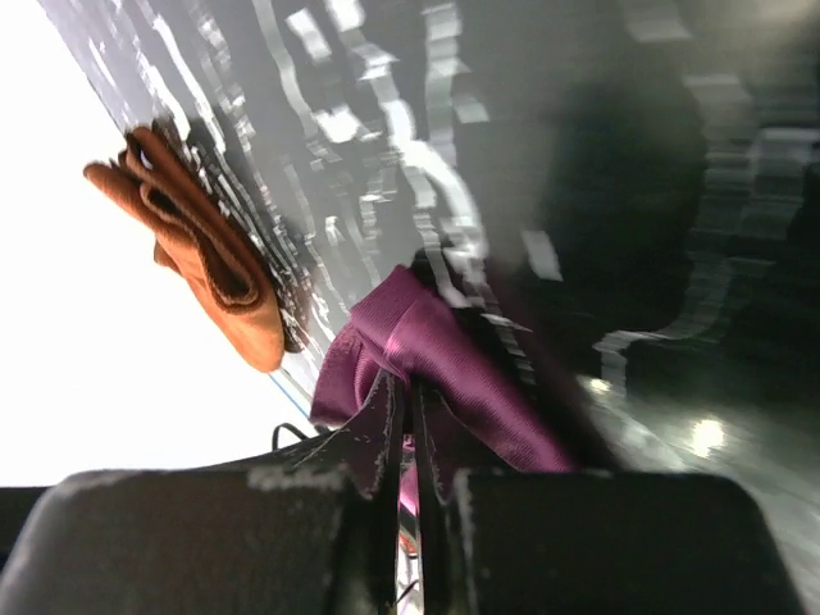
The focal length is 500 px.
How much more must the gripper move forward for its fingers to be level with the cloth near [146, 182]?
(1) 163 millimeters
(2) 87 millimeters
-> 1
Does the cloth near [146, 182] lie on the left-hand or right-hand side of the gripper?
(1) left
(2) right
-> 1
